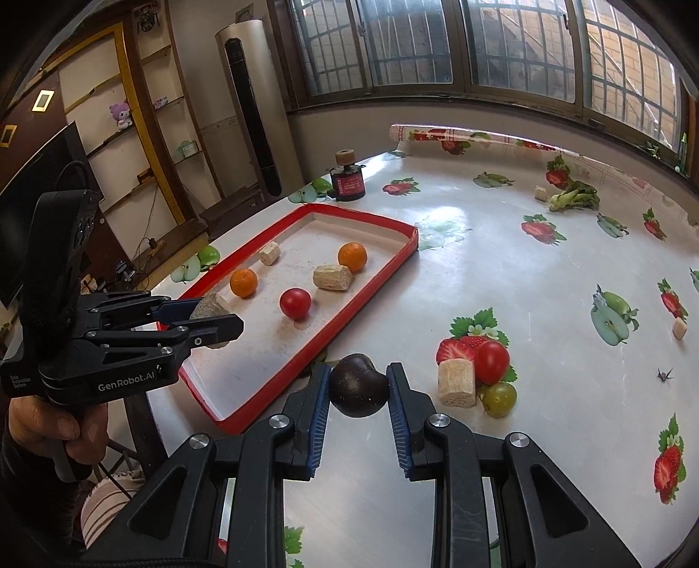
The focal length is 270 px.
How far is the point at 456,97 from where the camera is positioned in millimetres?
987

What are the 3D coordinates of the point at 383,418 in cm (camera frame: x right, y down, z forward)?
(2.1, 9.1, 19.3)

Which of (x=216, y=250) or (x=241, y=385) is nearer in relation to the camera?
(x=241, y=385)

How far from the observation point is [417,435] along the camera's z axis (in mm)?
71

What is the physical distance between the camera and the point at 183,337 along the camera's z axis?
0.133 metres

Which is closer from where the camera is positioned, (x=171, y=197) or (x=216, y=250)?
(x=216, y=250)

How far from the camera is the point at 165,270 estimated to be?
1446 millimetres

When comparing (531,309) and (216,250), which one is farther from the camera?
(216,250)

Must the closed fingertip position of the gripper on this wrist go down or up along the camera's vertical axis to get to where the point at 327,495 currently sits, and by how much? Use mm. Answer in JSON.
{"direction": "down", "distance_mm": 103}

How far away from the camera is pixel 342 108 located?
1474 mm

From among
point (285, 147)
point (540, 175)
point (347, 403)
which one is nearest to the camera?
point (347, 403)

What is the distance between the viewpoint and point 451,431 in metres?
0.069

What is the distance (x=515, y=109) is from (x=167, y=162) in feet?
7.132

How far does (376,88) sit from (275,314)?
176.9 centimetres

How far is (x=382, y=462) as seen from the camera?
16.9cm

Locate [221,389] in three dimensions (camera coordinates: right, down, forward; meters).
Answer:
(-0.132, 0.087, 0.230)

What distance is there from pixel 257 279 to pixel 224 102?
2.190 m

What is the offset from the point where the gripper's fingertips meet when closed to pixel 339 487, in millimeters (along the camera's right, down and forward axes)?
(-13, 97, 31)

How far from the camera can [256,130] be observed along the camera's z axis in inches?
60.77

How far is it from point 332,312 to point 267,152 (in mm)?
1882

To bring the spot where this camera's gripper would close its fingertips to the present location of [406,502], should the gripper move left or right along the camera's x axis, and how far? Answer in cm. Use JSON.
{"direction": "right", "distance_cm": 3.3}

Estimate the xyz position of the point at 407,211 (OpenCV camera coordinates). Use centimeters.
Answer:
(8.2, -14.3, 40.6)

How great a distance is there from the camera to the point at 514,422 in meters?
0.167

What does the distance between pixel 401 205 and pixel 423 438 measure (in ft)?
1.348

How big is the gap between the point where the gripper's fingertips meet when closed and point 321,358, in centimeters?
12.0

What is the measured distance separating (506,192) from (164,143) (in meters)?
2.077

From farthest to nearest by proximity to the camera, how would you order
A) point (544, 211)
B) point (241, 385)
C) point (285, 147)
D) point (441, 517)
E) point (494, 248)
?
1. point (285, 147)
2. point (544, 211)
3. point (494, 248)
4. point (241, 385)
5. point (441, 517)
